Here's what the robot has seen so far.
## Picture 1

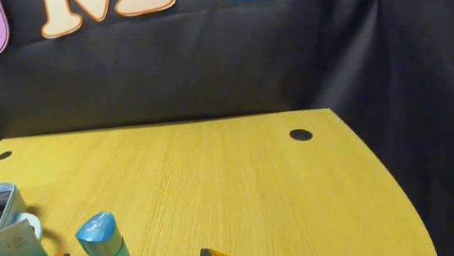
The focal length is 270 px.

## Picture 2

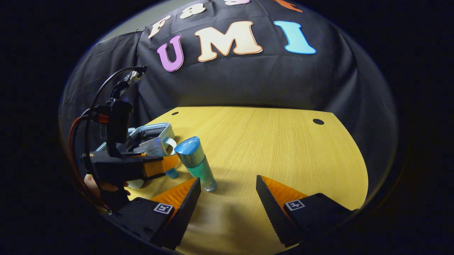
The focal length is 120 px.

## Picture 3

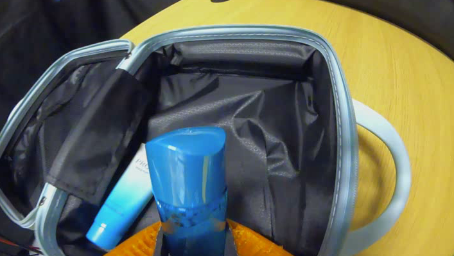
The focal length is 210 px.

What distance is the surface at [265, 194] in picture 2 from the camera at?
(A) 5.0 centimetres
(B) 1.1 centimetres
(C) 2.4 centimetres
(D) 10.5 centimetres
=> (D)
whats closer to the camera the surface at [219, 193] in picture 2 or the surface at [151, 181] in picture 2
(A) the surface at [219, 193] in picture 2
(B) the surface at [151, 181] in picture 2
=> (A)
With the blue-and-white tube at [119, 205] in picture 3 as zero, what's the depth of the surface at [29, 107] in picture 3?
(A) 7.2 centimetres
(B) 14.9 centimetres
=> (A)
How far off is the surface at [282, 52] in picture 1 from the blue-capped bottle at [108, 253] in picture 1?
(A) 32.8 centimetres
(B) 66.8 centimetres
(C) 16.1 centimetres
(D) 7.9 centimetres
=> (B)
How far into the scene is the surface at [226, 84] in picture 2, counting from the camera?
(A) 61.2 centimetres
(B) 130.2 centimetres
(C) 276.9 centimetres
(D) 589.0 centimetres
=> (A)
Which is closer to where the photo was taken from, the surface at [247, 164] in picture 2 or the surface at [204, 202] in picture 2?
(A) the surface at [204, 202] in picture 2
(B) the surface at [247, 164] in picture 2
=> (A)
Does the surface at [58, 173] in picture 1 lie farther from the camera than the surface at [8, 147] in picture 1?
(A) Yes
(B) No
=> (B)
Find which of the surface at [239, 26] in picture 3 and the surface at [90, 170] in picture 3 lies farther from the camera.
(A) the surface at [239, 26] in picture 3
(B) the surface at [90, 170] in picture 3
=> (A)
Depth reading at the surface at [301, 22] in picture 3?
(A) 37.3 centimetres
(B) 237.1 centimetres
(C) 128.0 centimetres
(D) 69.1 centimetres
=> (A)
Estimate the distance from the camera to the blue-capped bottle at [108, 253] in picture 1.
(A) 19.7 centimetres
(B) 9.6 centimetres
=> (A)
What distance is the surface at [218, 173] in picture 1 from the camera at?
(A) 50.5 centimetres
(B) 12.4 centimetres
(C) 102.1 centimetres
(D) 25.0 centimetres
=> (A)
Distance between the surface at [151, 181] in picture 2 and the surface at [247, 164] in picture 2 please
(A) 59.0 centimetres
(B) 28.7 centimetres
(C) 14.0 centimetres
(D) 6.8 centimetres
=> (B)
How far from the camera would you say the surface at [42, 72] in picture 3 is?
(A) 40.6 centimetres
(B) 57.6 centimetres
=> (B)
